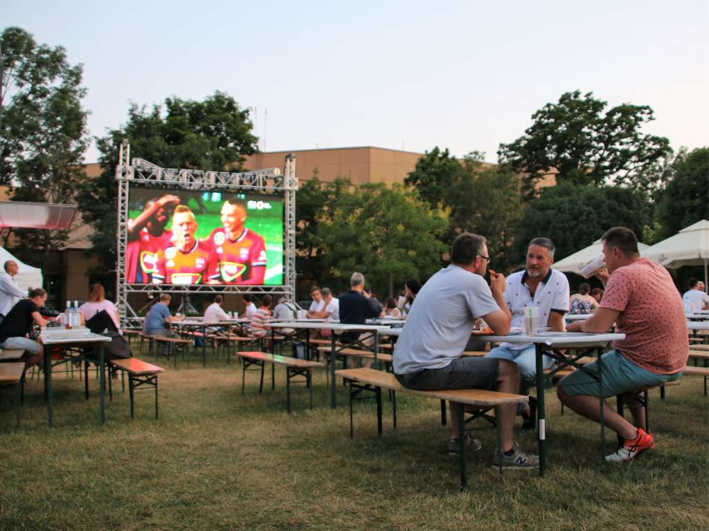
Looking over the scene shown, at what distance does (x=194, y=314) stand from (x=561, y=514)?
21.6 m

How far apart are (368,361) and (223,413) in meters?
3.72

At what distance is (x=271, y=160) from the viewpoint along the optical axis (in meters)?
40.6

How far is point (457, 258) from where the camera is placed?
4.04 m

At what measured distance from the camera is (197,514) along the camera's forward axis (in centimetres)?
322

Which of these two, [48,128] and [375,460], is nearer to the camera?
[375,460]

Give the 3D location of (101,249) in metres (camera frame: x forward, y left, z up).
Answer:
(29.34, 11.27, 0.72)

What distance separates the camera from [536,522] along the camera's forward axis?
2.98 metres

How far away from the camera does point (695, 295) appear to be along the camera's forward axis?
1022 centimetres

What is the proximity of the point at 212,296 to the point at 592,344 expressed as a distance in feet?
88.3

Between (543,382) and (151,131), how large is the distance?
2988cm

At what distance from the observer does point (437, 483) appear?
367 cm

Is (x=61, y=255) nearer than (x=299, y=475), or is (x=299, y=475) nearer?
(x=299, y=475)

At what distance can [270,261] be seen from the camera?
69.4ft

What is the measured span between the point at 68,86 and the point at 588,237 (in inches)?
1022

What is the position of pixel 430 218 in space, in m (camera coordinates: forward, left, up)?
(30.83, -3.55, 2.22)

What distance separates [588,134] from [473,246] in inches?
1477

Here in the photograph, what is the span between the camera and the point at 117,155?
99.7ft

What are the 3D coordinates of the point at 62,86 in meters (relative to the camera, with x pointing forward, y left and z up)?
(32.09, 14.22, 8.72)

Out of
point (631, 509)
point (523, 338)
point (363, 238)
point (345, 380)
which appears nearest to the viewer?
point (631, 509)

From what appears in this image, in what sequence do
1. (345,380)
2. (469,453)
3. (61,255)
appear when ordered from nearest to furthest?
(469,453)
(345,380)
(61,255)

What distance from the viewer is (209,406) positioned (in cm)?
687
